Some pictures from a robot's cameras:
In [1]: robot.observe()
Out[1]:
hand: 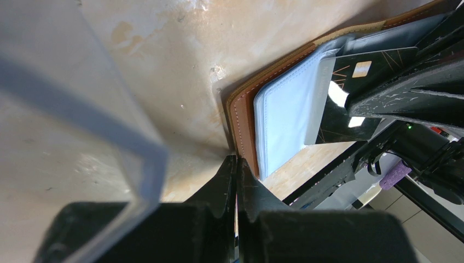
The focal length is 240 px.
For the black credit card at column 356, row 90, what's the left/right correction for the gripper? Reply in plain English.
About 8 centimetres to the right, I think.

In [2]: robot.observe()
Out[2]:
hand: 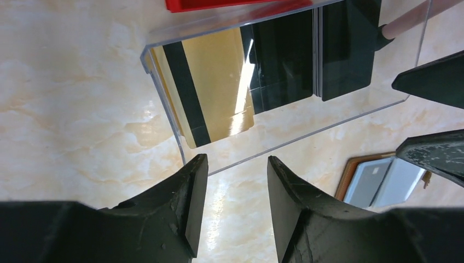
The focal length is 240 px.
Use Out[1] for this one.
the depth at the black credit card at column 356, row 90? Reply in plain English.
15 centimetres from the camera.

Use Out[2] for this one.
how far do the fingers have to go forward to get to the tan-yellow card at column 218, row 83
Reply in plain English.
That'd be 6 centimetres.

